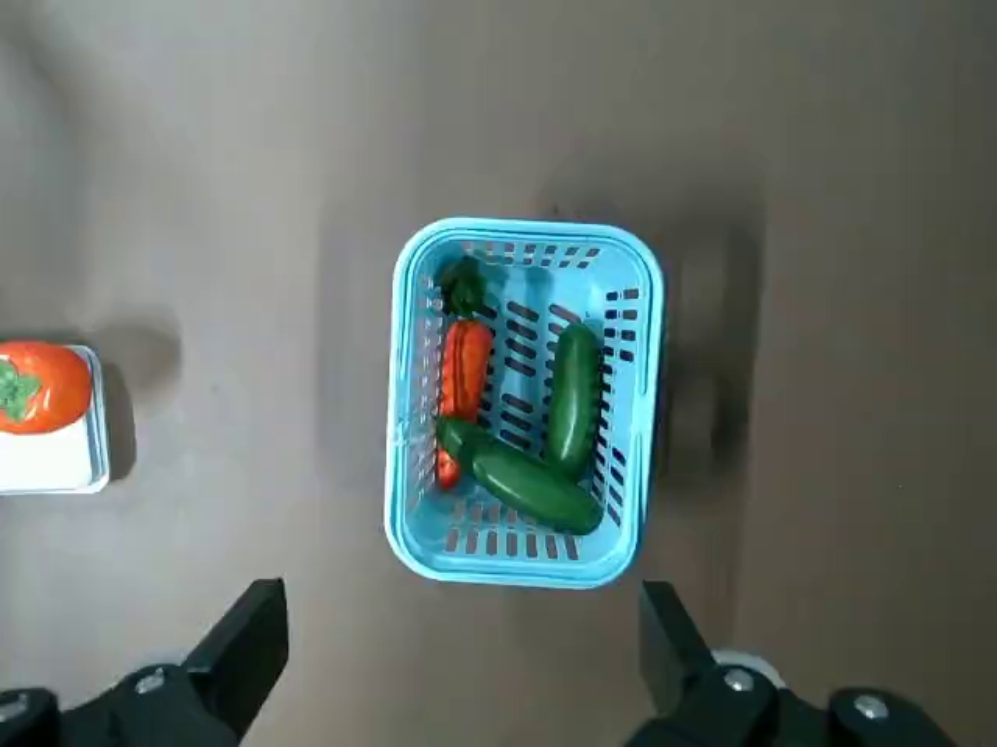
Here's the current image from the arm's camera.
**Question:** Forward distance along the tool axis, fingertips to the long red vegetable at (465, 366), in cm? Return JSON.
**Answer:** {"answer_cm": 40.7}

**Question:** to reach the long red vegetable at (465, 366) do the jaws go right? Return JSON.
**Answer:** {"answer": false}

